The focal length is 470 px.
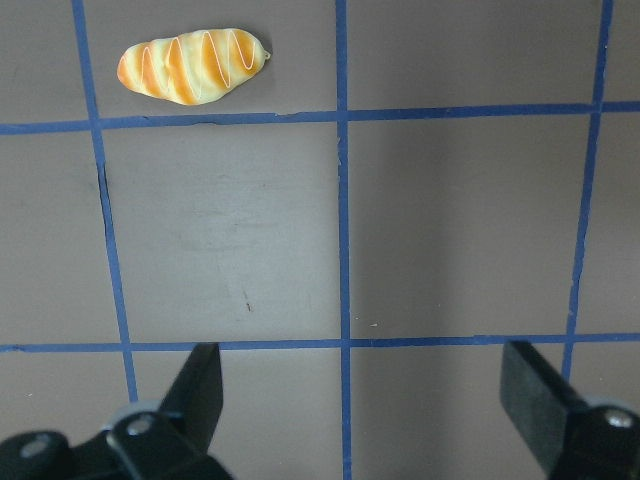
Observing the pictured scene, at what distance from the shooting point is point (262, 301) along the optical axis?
0.50 m

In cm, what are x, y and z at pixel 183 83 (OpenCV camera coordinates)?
(-12.7, -13.6, 41.0)

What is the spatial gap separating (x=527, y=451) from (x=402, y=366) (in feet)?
0.60

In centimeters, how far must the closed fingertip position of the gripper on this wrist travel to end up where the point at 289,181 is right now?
32.3

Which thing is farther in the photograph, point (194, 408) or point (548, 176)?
point (548, 176)

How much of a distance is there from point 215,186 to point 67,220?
159 millimetres

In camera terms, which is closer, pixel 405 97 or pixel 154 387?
pixel 405 97

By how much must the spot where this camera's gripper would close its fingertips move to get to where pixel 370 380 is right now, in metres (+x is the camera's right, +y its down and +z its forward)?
(0.035, 0.119, 0.360)

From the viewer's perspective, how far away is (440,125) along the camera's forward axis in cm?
44.7

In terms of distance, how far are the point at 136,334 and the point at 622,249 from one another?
0.52 metres

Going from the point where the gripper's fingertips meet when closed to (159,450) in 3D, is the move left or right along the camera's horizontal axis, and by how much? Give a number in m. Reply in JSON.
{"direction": "left", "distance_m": 0.044}

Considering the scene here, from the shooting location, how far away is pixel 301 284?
49.2cm

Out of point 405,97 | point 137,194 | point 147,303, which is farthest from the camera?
point 147,303

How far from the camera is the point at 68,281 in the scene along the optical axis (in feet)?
1.63

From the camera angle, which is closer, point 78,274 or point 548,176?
point 548,176

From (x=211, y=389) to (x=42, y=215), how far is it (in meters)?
0.44

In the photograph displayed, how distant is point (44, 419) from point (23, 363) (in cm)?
7.3

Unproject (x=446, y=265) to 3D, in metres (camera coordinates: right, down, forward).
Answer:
(0.122, 0.028, 0.483)

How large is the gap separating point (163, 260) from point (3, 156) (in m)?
0.18

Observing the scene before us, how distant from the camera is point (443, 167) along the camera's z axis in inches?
18.00

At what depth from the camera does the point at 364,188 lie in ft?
1.52

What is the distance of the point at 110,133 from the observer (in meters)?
0.46

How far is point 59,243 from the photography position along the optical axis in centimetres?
48.5

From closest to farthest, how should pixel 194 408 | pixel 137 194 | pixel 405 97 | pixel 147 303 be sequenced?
1. pixel 194 408
2. pixel 405 97
3. pixel 137 194
4. pixel 147 303

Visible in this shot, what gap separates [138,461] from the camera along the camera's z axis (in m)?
0.09

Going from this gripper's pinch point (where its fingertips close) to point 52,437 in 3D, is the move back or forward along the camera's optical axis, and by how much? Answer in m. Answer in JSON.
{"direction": "back", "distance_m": 0.065}

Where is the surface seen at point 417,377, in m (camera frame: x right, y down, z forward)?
(0.099, 0.154, 0.517)
